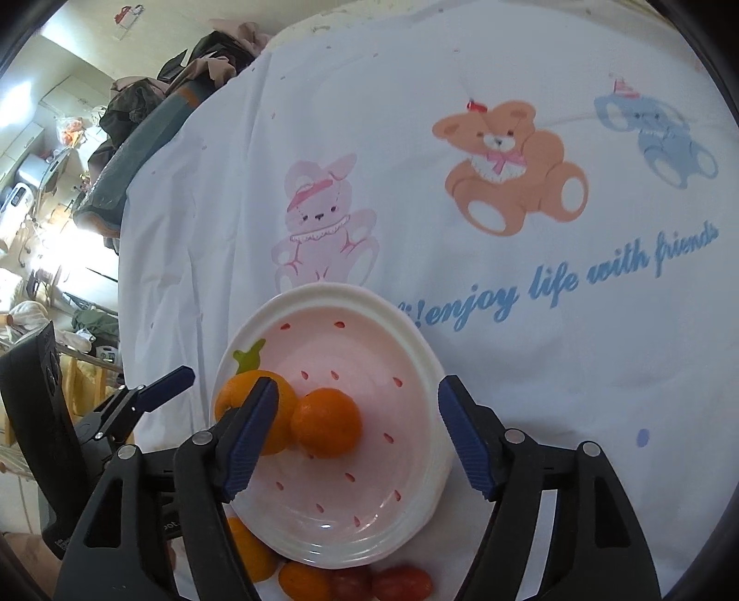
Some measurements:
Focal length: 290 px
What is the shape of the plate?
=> Round, like a strawberry-patterned disc
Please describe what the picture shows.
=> A black gripper is positioned above a pink plate holding two orange fruits, on a white cloth printed with cartoon animals and blue lettering, with more fruit at the lower edge.
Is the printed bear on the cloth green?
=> No, the printed bear is brown.
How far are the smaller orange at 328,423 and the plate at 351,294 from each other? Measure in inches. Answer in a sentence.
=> They're about 3.2 in apart.
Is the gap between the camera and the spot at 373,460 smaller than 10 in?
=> yes
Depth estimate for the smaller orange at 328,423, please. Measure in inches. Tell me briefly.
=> Roughly 6.1 in from the viewpoint.
